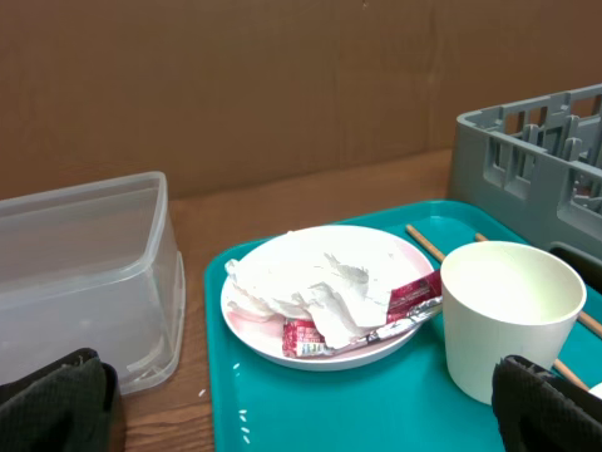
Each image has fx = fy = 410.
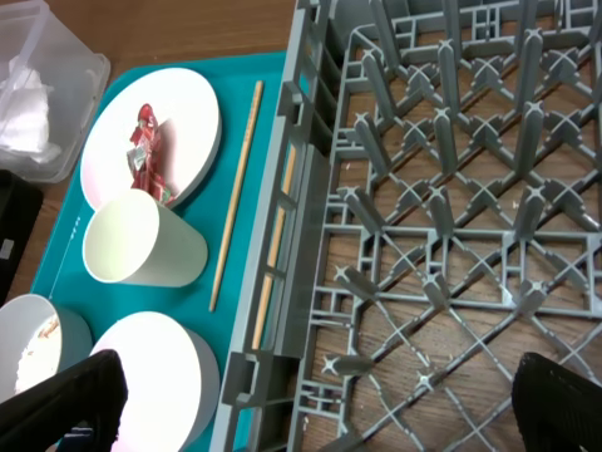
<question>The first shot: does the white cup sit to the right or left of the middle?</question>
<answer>right</answer>
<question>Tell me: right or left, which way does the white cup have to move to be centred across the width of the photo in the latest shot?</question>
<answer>right</answer>
